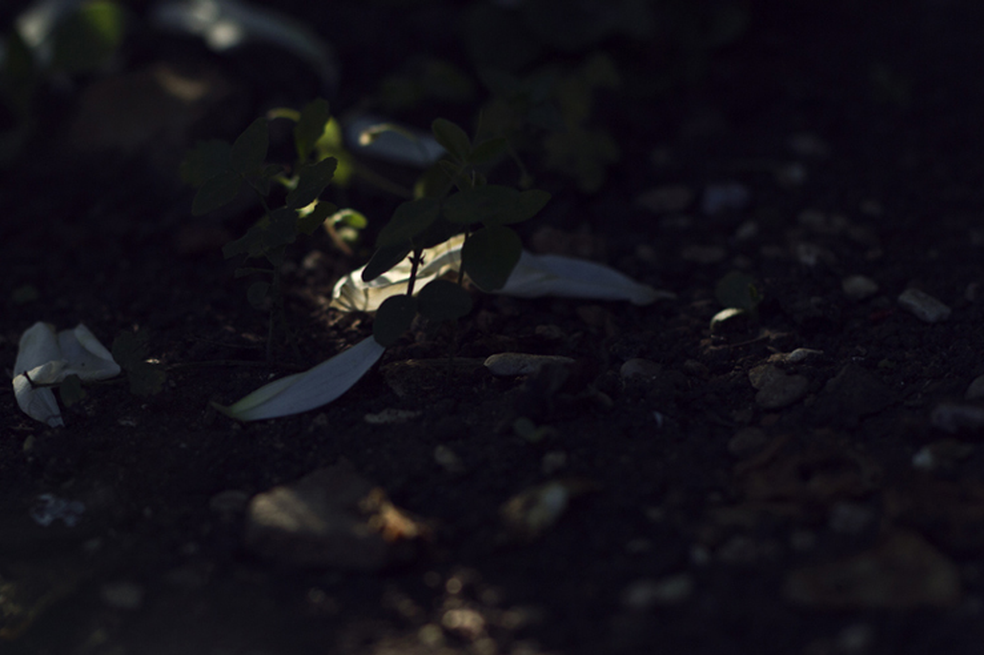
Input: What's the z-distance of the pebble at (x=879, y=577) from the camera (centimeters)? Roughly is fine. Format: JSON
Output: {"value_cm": 22}
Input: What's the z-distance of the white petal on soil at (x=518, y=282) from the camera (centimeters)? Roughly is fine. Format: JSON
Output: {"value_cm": 29}
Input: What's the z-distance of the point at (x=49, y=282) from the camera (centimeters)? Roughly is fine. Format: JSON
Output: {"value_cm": 32}
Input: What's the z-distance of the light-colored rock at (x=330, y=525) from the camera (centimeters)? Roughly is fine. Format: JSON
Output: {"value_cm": 23}
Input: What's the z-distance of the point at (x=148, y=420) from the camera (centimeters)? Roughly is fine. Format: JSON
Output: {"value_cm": 27}
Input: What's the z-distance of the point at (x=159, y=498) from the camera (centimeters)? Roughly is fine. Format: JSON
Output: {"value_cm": 25}
